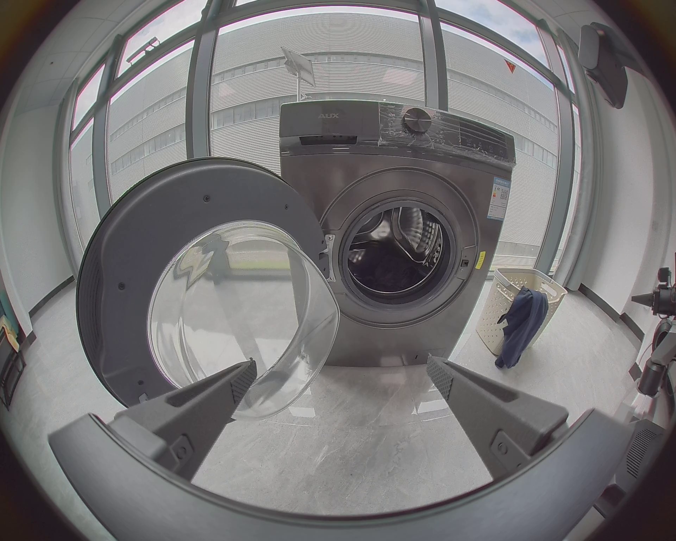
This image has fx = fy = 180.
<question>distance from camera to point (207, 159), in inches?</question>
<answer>6.8 in</answer>
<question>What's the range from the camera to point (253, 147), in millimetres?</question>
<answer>1004 mm</answer>
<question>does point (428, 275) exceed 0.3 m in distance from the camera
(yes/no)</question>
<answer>Yes</answer>
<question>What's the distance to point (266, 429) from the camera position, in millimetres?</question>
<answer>453 mm</answer>
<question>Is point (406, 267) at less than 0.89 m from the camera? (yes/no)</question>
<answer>Yes</answer>
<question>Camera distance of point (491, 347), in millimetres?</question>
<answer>683 mm</answer>
